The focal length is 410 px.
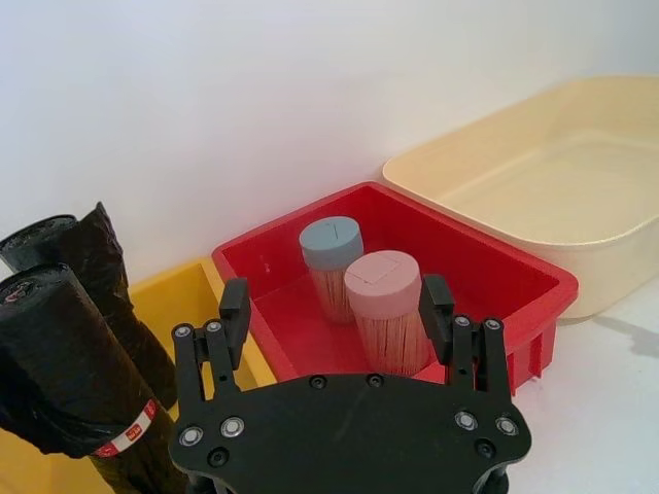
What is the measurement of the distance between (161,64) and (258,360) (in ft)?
0.781

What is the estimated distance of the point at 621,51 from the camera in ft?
1.784

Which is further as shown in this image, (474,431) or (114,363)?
(114,363)

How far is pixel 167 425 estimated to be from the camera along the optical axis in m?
0.231

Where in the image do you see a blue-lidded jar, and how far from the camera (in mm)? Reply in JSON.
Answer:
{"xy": [332, 251], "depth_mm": 306}

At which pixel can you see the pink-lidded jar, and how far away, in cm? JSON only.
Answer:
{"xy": [383, 308], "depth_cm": 25.0}

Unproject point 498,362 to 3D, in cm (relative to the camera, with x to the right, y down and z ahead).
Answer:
(5.7, 4.2, 13.8)

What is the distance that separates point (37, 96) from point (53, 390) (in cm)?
21.9

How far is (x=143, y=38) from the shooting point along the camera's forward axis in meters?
0.302

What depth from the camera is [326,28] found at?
35.9 centimetres

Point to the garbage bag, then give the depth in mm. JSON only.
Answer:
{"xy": [58, 361], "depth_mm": 175}

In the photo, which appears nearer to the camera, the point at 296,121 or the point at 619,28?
the point at 296,121

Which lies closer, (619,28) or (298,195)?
(298,195)

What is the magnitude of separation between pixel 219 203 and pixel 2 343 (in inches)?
8.96

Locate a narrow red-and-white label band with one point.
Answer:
[128, 431]

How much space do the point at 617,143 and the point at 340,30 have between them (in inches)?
14.18

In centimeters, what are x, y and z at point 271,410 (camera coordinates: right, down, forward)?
(-1.5, 4.4, 10.4)

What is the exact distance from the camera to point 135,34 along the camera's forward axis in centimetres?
29.8

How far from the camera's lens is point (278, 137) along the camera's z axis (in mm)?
376

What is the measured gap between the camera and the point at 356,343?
0.328 metres

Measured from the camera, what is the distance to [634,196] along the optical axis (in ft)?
1.307
